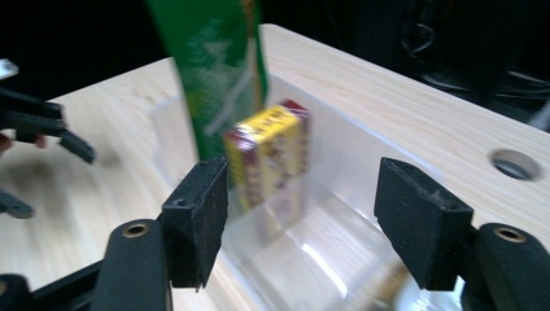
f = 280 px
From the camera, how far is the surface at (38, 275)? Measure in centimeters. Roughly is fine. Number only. 26
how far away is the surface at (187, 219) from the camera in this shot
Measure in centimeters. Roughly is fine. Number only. 7
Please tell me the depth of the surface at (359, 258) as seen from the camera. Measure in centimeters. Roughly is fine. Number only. 25
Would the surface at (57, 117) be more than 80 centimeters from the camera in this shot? No.
